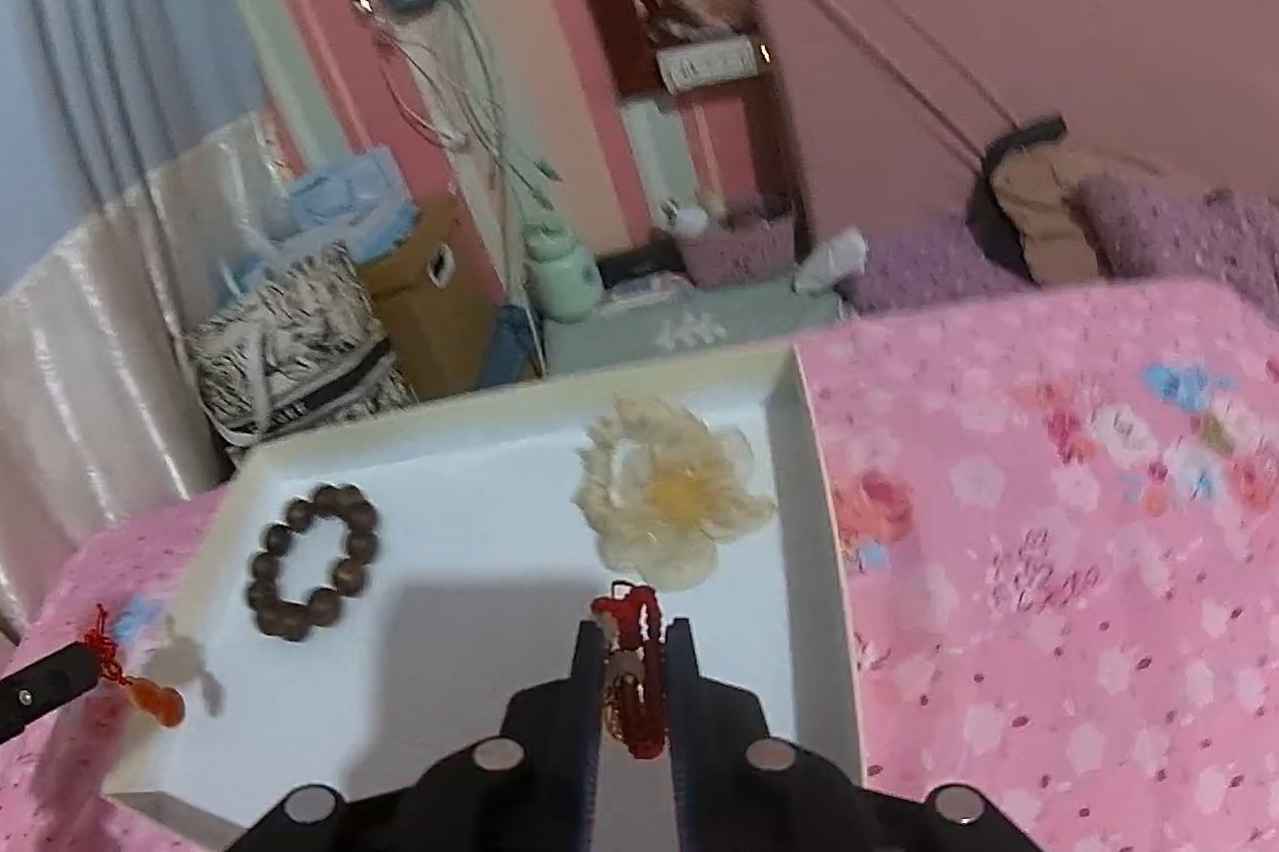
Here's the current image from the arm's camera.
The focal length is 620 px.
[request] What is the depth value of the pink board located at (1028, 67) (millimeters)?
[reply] It's roughly 653 millimeters from the lens.
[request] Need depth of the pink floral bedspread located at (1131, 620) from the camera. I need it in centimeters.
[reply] That's 16.1 centimeters.
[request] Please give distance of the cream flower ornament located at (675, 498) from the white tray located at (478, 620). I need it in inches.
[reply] Estimated: 3.8 inches.
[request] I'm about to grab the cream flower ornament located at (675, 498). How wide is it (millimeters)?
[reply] Probably around 74 millimeters.
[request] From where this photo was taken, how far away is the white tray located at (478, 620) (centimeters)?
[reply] 25.1 centimeters from the camera.
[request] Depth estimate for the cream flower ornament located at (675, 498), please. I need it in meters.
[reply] The cream flower ornament located at (675, 498) sits about 0.240 meters away.
